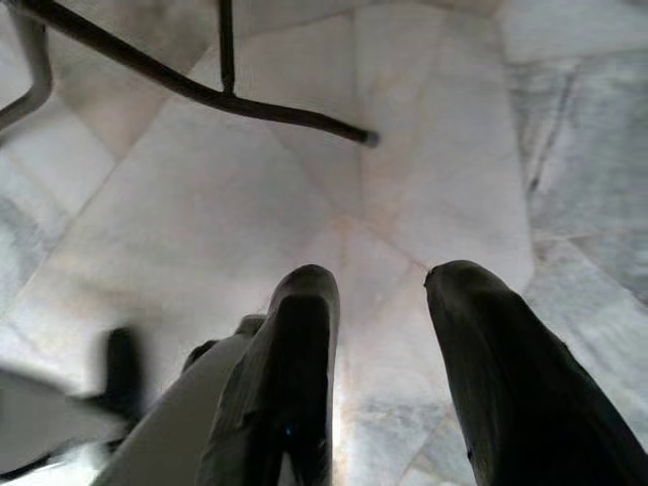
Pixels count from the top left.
Find the depth of point (206, 56).
(A) 376 mm (B) 660 mm
B
So how far away from us is point (24, 237) in this picture?
(A) 647 mm (B) 183 mm (C) 425 mm (D) 279 mm
A
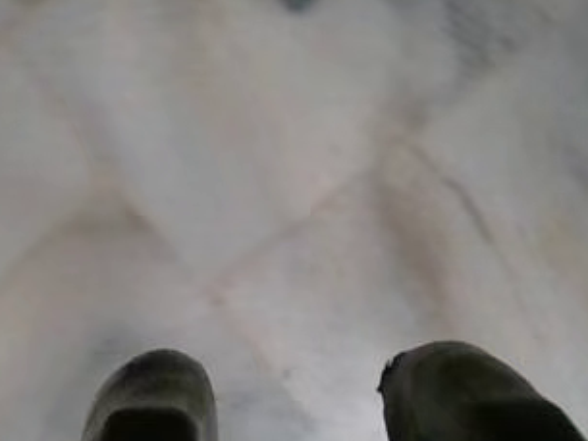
Find the depth of point (112, 297).
(A) 150 mm (B) 1279 mm (C) 626 mm (D) 306 mm
C
So how far away from us is point (519, 35) in this picture?
(A) 1357 mm (B) 352 mm (C) 179 mm (D) 691 mm
D
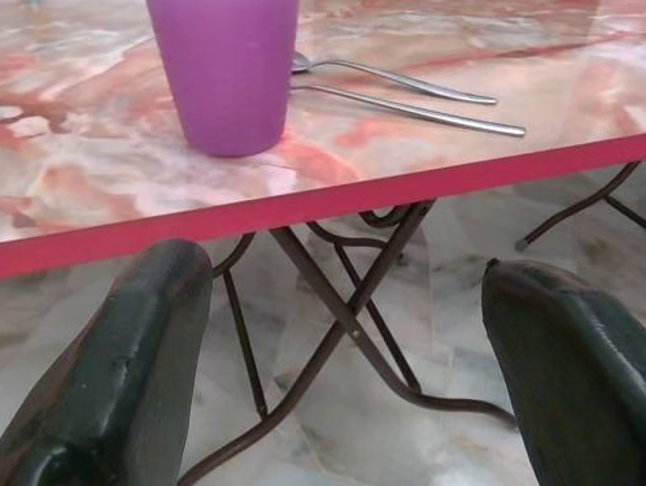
Find the depth of point (129, 282).
(A) 78 mm (B) 44 mm
A
So how far away from us is point (524, 338) in this picture?
(A) 166 mm (B) 88 mm
B
